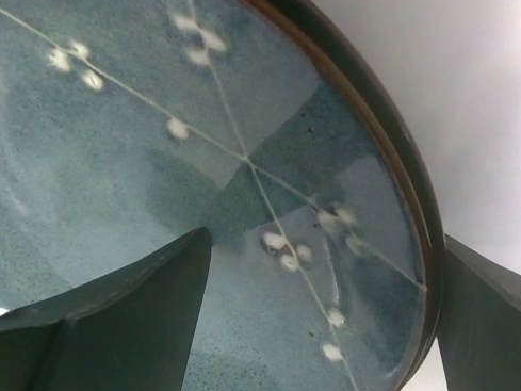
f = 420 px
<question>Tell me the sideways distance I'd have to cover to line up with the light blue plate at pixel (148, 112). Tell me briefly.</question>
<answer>From here, 1.9 inches to the left.</answer>
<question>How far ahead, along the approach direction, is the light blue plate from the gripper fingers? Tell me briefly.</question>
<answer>0.6 inches in the pointing direction.</answer>
